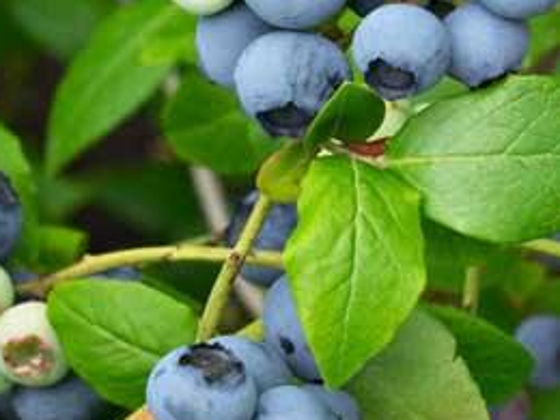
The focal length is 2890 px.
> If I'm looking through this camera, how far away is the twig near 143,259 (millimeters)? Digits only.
403
